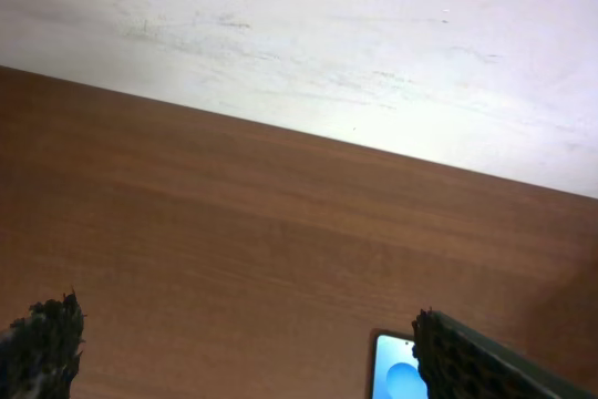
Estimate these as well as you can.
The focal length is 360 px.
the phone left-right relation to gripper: Right.
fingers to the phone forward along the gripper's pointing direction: 0.211 m.
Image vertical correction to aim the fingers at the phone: Down.
